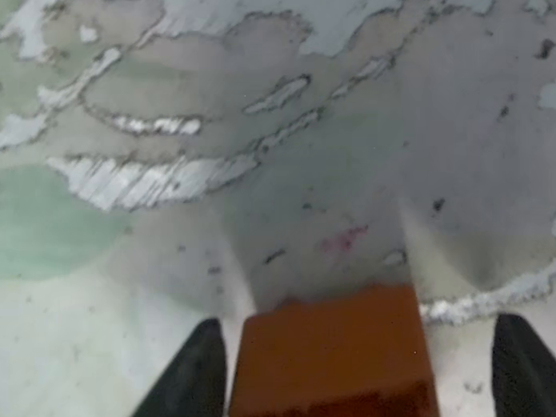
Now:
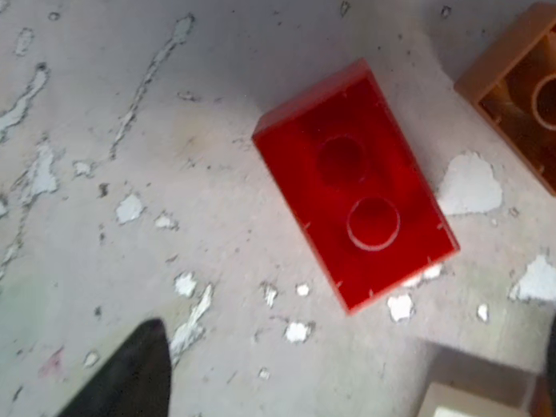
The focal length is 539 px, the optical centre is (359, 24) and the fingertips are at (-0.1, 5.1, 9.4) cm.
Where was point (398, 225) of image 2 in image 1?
out of view
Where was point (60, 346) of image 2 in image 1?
[364, 224]
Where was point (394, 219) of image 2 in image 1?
out of view
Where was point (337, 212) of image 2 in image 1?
out of view
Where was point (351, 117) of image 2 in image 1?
out of view
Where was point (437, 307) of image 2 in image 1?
out of view
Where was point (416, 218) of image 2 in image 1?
out of view
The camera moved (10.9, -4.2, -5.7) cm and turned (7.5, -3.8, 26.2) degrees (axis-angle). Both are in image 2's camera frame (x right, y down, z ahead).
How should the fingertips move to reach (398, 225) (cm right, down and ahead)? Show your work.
Same point in image 1: out of view, so can't triangulate
Depth by eye ≈ 13.2 cm
Right of the camera ≈ 0.9 cm
Down from the camera ≈ 4.6 cm
From the fingertips = (right, down, depth) - fingertips = (0.9, 4.6, 13.2) - (-0.1, 5.1, 9.4) = (1.0, -0.5, 3.8) cm
Between the fingers? no
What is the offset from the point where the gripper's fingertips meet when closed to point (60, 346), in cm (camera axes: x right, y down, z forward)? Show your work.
Same point in image 1: (364, 224)
Lens distortion: small
With the camera's turn undone = (364, 224) rotated by (-7.5, 3.8, -26.2) degrees = (510, 275)
Disparity in x = 510 - 60 = 450 px
Pixels from centre = 510 - 359 = 151 px
Depth = (focal length * move right - pixels from centre * move ahead) / disparity = (539 * 10.9 - 151 * (-5.7)) / 450 = (5875.1 - (-860.7)) / 450 = 6735.8 / 450 = 15.0 cm
Right of the camera ≈ -8.3 cm
Down from the camera ≈ 8.3 cm
From the fingertips = (right, down, depth) - fingertips = (-8.3, 8.3, 15.0) - (-0.1, 5.1, 9.4) = (-8.2, 3.2, 5.6) cm
Between the fingers? no
